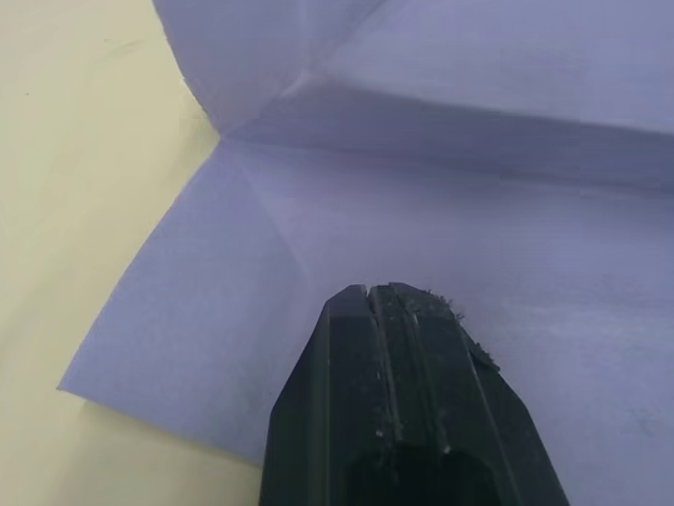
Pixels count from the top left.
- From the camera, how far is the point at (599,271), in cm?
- about 10.4 centimetres
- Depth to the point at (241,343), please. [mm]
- about 92 millimetres
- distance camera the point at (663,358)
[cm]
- about 9.6 centimetres
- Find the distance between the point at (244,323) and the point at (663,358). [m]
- about 0.083 metres
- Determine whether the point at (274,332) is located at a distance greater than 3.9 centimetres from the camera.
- yes
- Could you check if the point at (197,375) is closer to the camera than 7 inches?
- yes
